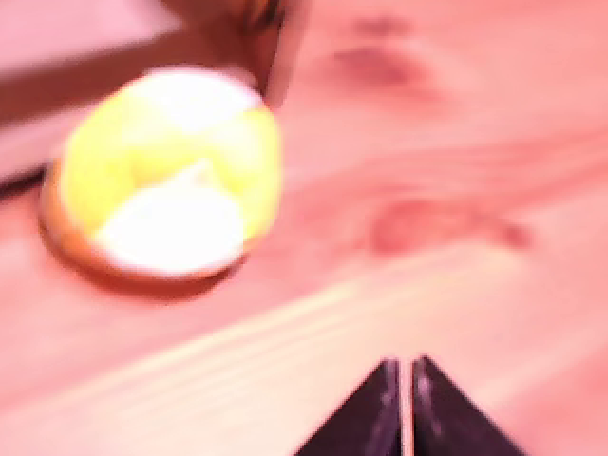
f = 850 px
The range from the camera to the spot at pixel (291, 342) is 10in.
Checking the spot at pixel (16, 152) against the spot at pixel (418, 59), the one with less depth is the spot at pixel (16, 152).
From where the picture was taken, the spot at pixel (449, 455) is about 4in away.
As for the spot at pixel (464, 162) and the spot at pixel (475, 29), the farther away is the spot at pixel (475, 29).
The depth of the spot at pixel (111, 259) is 9in.
